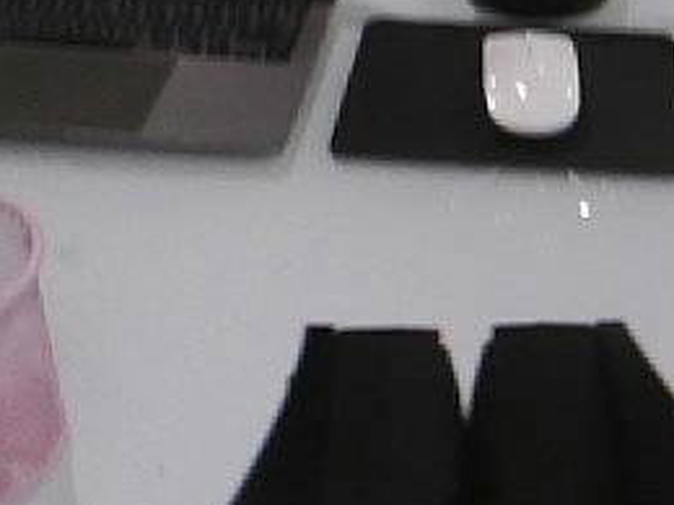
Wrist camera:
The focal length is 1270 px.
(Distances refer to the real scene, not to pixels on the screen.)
Q1. dist pixel column 499, row 89 to pixel column 527, row 286? Reply in plain English.
A1. About 152 millimeters, straight-line.

Q2. Can you tell if pixel column 527, row 286 is closer to the camera than pixel column 395, row 107?
A2. yes

Q3. So how far away from us is pixel column 141, row 231 in this picture? Reply in plain English.
A3. Its depth is about 692 millimeters.

Q4. How far from the camera would you say pixel column 499, row 89 is? Reply in plain English.
A4. Estimated at 746 millimeters.

Q5. How much distance separates the camera from pixel column 255, row 45? Reply in plain English.
A5. The depth is 821 millimeters.

Q6. pixel column 123, row 123 further than 1000 millimeters from cam
A6. no

Q7. In this picture, how far from the camera is pixel column 60, row 120? Reply in plain English.
A7. It's about 759 millimeters away.

Q8. Distance from pixel column 123, row 123 to pixel column 60, row 120? Reply in plain English.
A8. approx 36 millimeters

